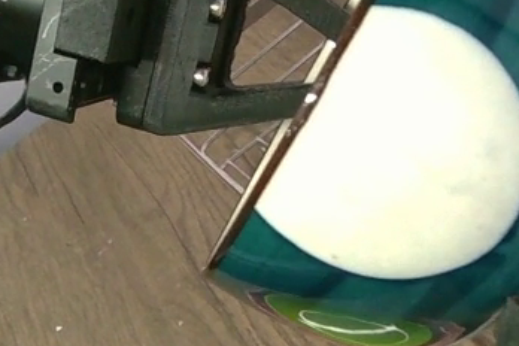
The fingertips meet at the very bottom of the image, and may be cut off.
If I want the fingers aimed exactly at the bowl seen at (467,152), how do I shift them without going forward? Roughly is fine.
Adjust 35 millimeters right and 32 millimeters up.
